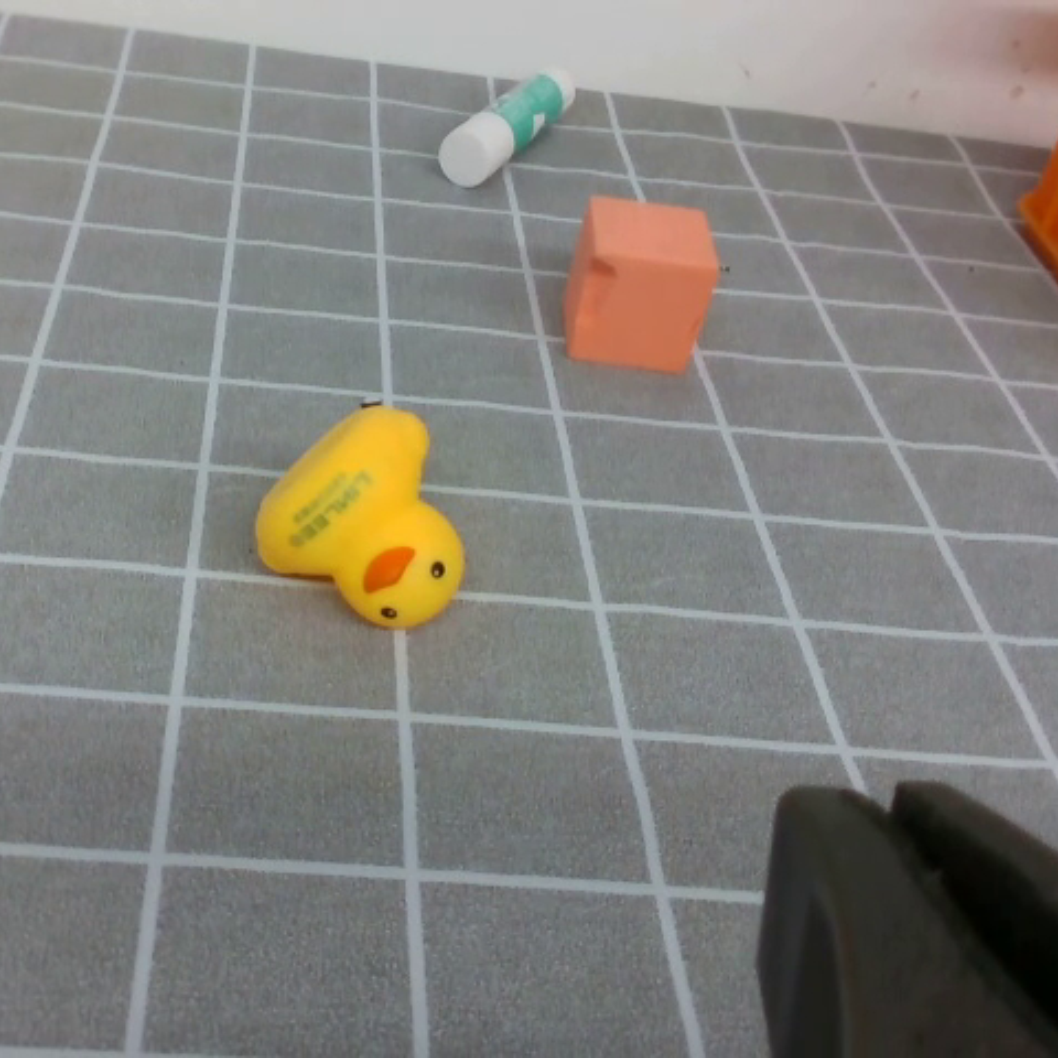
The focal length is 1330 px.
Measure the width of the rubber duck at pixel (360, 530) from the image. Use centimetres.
~4.5 cm
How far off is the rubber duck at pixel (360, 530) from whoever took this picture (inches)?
~11.7 in
